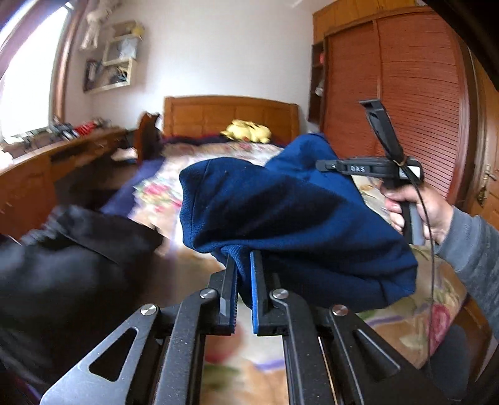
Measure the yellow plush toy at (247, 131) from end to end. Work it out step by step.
Actual size ≈ 41.1 cm
Opposite edges: (226, 128), (271, 135)
Apparent size = sqrt((271 - 226)^2 + (135 - 128)^2) = 46 px
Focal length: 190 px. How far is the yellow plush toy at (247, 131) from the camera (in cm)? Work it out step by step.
Distance from the camera = focal length * actual size / apparent size = 190 * 41.1 / 46 = 169.8 cm
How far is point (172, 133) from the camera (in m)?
1.655
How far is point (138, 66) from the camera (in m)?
1.323
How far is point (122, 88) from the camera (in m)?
1.390
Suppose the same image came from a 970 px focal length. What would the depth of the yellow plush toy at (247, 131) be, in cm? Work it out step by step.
Distance from the camera = focal length * actual size / apparent size = 970 * 41.1 / 46 = 866.7 cm
